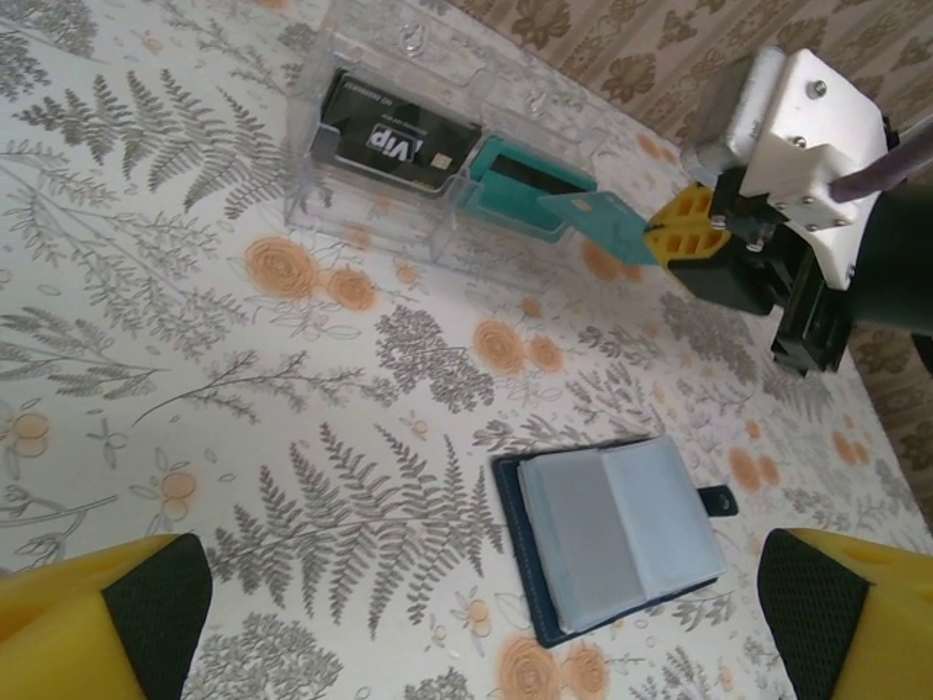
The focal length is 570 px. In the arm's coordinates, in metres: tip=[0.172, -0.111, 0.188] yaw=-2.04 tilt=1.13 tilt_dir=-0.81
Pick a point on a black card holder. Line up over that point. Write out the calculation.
Black card holder: pixel (717, 499)
Going straight down, the gripper lands at: (217, 649)
Offset right in the image ~ 0.304 m
Offset up in the image ~ 0.104 m
Image right, in the arm's axes = (cos(yaw), sin(yaw)) = (cos(-2.04), sin(-2.04)) = (-0.452, -0.892)
Image up, in the arm's axes = (-sin(yaw), cos(yaw)) = (0.892, -0.452)
Move = offset right * image right + offset up * image up = 0.304 * (-0.452, -0.892) + 0.104 * (0.892, -0.452) = (-0.045, -0.318) m
New position = tip + move = (0.172, -0.111) + (-0.045, -0.318) = (0.127, -0.429) m
Distance to move = sqrt((-0.045)**2 + (-0.318)**2) = 0.321 m
Already lined up (within 0.02 m)? 0.321 >= 0.02, so no
